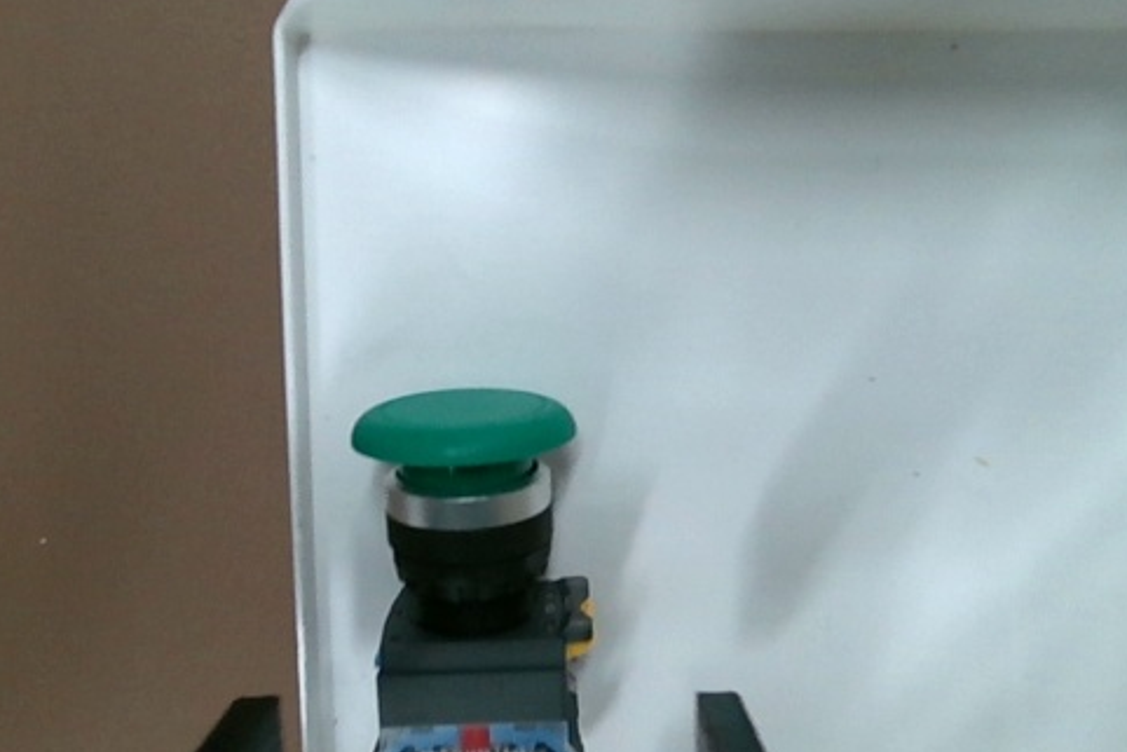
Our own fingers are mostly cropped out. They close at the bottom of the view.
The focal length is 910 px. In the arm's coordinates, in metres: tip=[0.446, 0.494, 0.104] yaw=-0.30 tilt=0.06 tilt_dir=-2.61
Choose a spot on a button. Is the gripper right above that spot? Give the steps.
Button: at (472, 603)
Going straight down, the gripper lands at: (505, 623)
Error right in the picture ≈ -0.008 m
Error up in the picture ≈ 0.005 m
Picture right, in the arm's axes = (cos(yaw), sin(yaw)) = (cos(-0.30), sin(-0.30)) = (0.955, -0.296)
Picture up, in the arm's axes = (-sin(yaw), cos(yaw)) = (0.296, 0.955)
Move = error right · picture right + error up · picture up = -0.008 · (0.955, -0.296) + 0.005 · (0.296, 0.955) = (-0.006, 0.007) m
Target = tip + move = (0.446, 0.494) + (-0.006, 0.007) = (0.440, 0.501) m
Distance to move = √((-0.006)² + 0.007²) = 0.009 m
Lined up (within 0.02 m)? 0.009 < 0.02, so yes
